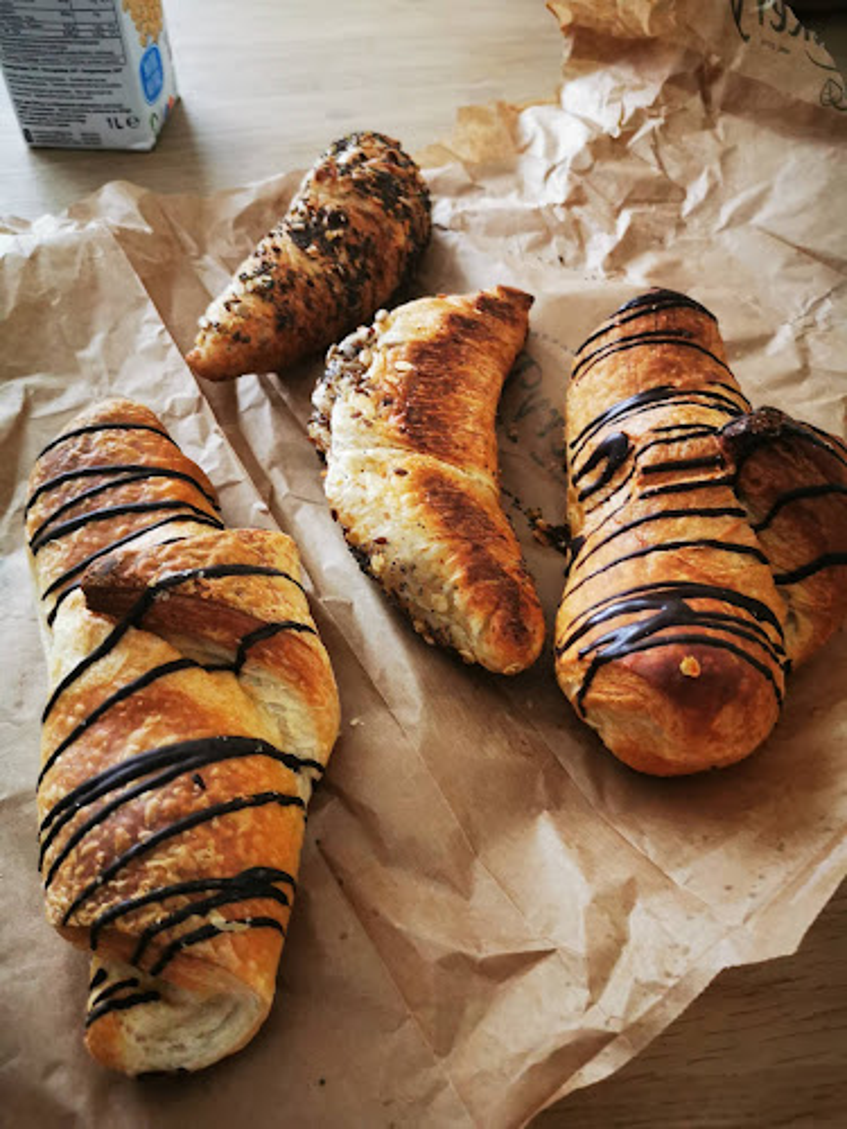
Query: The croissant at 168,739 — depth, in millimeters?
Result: 297 millimeters.
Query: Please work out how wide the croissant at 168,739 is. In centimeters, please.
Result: About 6.6 centimeters, judging by the image.
